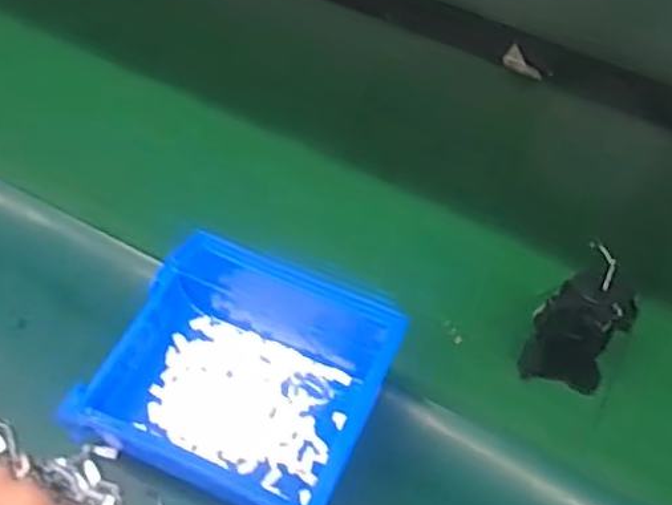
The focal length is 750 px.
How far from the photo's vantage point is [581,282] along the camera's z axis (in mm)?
399

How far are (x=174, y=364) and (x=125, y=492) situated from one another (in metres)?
0.07

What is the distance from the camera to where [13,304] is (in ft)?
1.45

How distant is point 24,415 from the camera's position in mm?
405

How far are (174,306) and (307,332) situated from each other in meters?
0.07

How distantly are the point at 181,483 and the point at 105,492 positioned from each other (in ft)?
0.12

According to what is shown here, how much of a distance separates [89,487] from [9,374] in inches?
3.38

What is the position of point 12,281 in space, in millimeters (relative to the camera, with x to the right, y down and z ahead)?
(-190, 17, 450)

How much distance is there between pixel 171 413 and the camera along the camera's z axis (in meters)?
0.40

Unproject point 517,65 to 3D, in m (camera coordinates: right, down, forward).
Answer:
(0.146, -0.150, 0.594)

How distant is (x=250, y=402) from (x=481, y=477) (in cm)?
12.6

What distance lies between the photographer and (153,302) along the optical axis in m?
0.40

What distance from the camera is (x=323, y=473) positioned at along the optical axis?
38.4 centimetres

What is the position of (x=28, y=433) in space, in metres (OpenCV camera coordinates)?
(-0.159, 0.094, 0.399)

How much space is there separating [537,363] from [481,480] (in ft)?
0.32

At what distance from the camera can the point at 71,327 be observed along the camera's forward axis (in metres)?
0.44

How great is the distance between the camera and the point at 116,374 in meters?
0.39

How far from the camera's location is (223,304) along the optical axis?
433 mm
